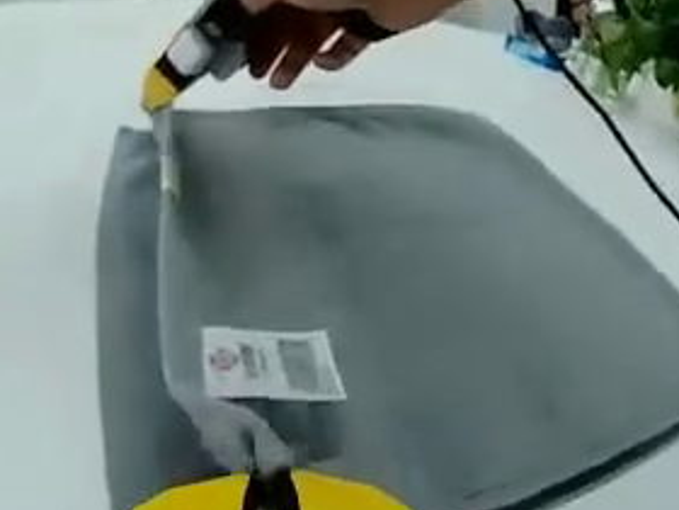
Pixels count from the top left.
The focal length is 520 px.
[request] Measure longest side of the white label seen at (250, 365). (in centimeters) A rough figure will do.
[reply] approximately 5 centimetres
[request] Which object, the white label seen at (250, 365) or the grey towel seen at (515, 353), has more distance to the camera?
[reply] the grey towel
